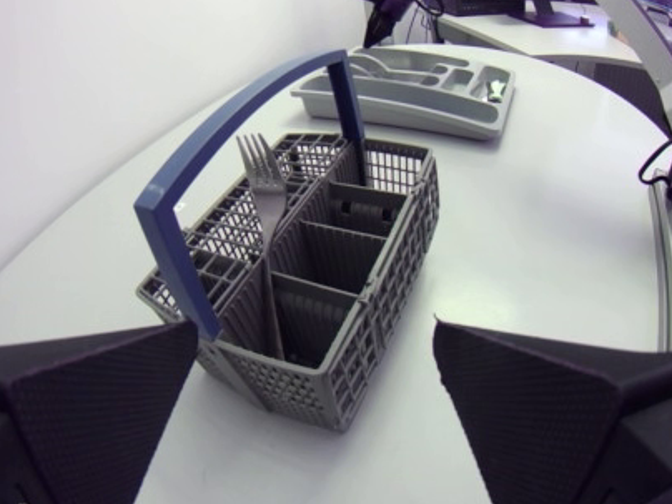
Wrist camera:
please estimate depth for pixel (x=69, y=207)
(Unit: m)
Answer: Estimated at 0.591 m.
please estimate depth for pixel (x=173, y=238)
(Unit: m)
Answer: Estimated at 0.160 m.
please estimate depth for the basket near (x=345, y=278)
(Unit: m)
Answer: Estimated at 0.293 m.
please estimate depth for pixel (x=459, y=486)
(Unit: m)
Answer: Estimated at 0.222 m.
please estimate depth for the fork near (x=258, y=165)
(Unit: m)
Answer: Estimated at 0.226 m.
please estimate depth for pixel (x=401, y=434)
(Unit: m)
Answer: Estimated at 0.259 m.
